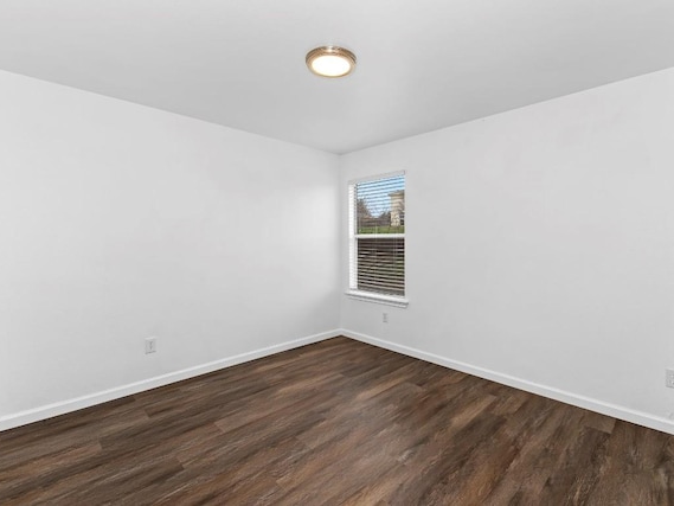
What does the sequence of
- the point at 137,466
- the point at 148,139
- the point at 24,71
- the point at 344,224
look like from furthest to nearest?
the point at 344,224, the point at 148,139, the point at 24,71, the point at 137,466

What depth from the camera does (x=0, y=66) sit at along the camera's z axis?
235 cm

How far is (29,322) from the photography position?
2.51m

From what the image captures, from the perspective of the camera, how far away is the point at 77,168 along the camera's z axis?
2684 mm

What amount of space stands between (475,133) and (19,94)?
368 centimetres

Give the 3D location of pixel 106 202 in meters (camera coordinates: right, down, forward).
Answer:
(-1.89, -0.42, 2.82)

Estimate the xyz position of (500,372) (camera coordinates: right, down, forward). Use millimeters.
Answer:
(1519, 1109, 3142)

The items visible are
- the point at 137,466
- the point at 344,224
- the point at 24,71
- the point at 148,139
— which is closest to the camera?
the point at 137,466

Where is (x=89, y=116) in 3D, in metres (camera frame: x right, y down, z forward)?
(-1.95, -1.08, 2.73)

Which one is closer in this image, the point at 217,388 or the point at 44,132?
the point at 44,132

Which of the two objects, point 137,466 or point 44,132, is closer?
point 137,466

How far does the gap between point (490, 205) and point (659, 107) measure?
1294 millimetres

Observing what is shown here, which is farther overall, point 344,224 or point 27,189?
point 344,224

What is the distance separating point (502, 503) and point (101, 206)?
3376mm

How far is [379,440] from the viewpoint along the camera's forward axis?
2.25 metres

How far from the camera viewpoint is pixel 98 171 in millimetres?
2780

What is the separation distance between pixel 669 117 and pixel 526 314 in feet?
5.65

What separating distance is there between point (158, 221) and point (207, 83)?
1291 millimetres

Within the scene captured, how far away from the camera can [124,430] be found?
2404mm

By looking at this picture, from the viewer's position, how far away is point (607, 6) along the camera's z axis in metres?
1.71

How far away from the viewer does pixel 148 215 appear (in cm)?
305

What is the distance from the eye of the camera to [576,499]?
171cm

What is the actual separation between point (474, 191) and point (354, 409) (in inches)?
89.8
